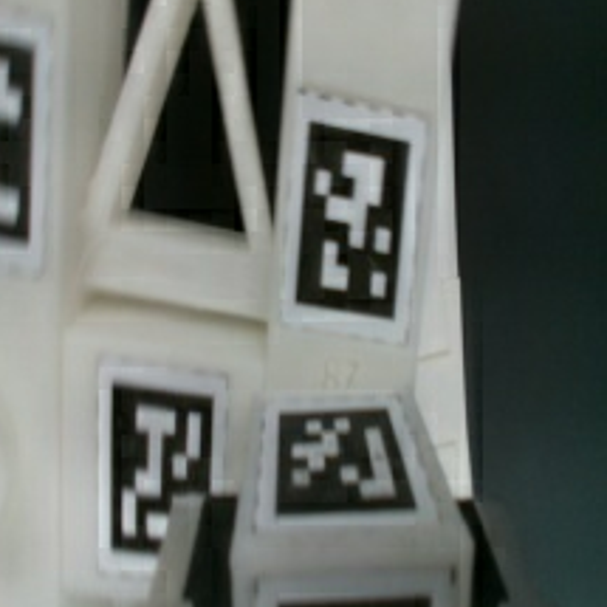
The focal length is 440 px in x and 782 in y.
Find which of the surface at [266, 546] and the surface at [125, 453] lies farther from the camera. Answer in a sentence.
Comparing the surface at [266, 546] with the surface at [125, 453], the object at greater depth is the surface at [125, 453].
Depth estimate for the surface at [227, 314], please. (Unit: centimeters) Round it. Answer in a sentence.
The range from the camera to the surface at [227, 314] is 10 centimeters.
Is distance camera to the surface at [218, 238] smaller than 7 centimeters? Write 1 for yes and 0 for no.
0
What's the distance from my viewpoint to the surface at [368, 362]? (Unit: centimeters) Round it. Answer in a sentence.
Judging by eye, the surface at [368, 362] is 9 centimeters from the camera.
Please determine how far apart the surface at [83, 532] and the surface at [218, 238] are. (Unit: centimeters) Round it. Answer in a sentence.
distance from the surface at [83, 532] to the surface at [218, 238] is roughly 4 centimeters
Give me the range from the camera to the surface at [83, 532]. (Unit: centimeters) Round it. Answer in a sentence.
Measured from the camera, the surface at [83, 532] is 9 centimeters away.
